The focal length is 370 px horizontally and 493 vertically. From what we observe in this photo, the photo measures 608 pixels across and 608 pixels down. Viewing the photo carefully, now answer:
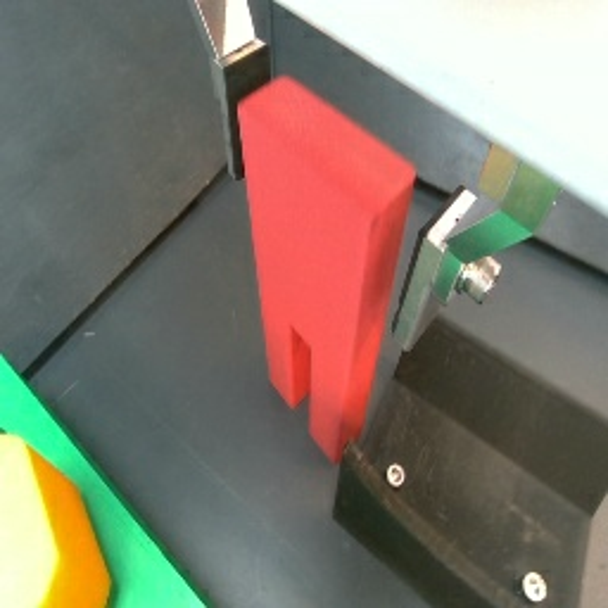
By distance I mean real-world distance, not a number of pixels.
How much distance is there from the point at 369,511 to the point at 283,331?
7.6cm

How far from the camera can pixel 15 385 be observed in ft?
0.652

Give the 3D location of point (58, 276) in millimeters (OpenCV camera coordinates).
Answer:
(-171, -16, 264)

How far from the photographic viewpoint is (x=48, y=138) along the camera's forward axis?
26.4 centimetres

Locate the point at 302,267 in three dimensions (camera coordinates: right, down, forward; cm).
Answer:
(0.2, -1.2, 14.7)

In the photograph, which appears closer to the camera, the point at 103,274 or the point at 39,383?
the point at 39,383

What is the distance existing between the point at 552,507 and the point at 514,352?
80mm

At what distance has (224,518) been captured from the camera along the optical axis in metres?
0.212

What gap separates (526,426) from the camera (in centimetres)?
21.0

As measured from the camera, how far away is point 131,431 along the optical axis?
0.781ft

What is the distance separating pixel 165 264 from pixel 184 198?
0.049 m

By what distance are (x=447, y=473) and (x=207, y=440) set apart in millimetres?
145

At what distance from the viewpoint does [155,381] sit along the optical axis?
25.4cm

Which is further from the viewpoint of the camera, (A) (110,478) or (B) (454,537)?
(A) (110,478)

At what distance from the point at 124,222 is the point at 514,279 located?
307 millimetres

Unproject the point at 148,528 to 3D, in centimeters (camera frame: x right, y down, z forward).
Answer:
(-7.8, 8.7, 19.3)

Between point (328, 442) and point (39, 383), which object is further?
point (39, 383)

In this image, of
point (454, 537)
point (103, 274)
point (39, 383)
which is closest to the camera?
point (454, 537)

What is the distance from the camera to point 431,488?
8.28 inches

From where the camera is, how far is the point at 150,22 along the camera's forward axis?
30.9 centimetres

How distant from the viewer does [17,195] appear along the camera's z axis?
252mm

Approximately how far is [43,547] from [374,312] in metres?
0.124

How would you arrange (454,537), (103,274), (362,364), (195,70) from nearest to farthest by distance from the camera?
1. (362,364)
2. (454,537)
3. (103,274)
4. (195,70)
